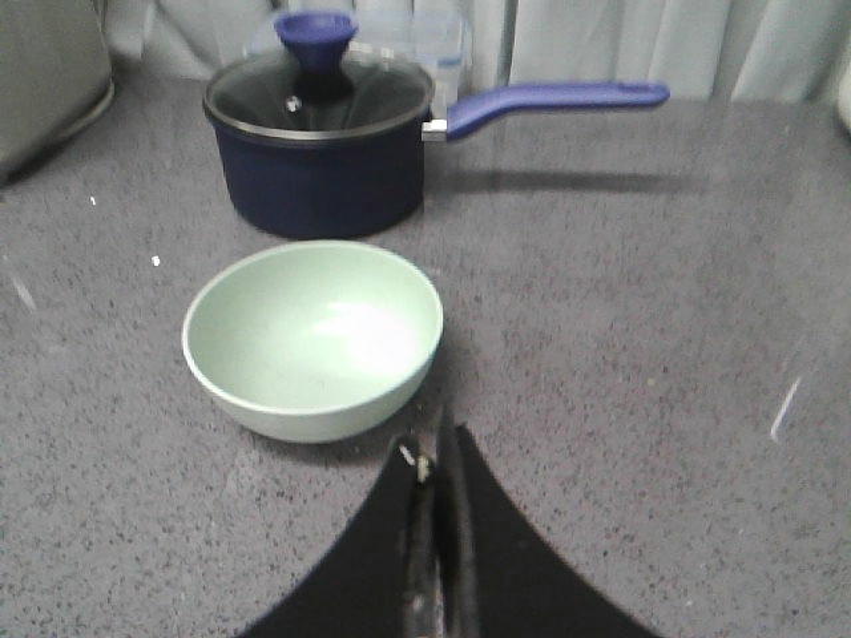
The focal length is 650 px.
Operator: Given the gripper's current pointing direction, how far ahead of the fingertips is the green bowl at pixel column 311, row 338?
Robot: 10.7 inches
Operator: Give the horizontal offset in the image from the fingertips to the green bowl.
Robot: left: 2.9 inches
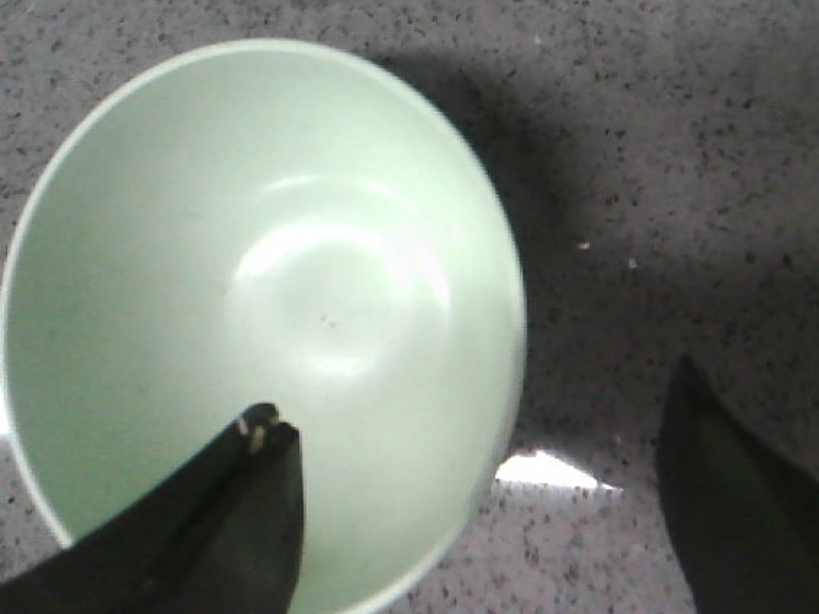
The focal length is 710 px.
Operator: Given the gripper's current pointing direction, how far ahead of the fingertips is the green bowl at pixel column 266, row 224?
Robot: 4.5 inches
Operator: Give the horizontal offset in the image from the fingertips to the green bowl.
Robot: left: 2.5 inches
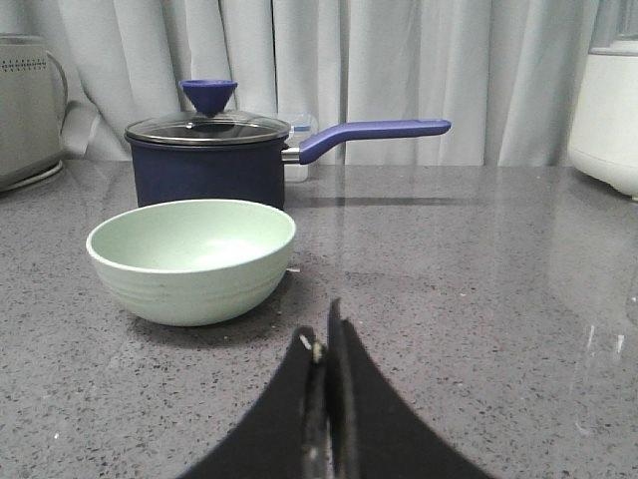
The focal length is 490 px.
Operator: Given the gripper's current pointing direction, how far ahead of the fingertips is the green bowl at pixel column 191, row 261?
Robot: 9.9 inches
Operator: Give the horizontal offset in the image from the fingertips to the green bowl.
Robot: left: 4.0 inches
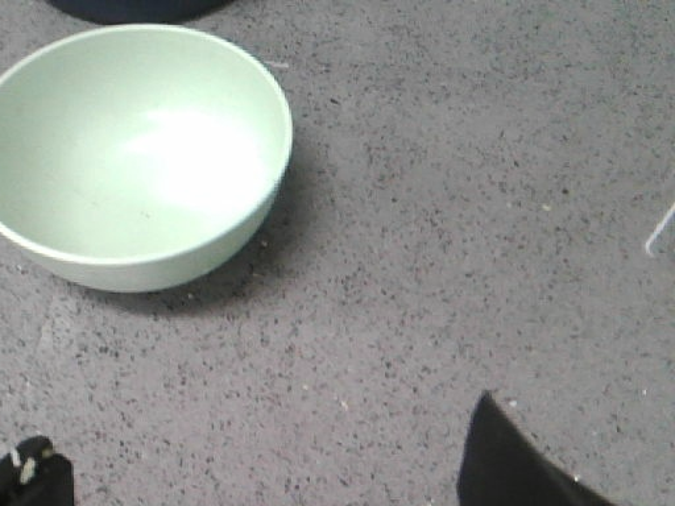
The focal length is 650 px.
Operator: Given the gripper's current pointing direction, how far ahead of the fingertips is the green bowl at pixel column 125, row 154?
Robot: 9.2 inches
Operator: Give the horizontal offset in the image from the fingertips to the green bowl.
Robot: left: 2.6 inches
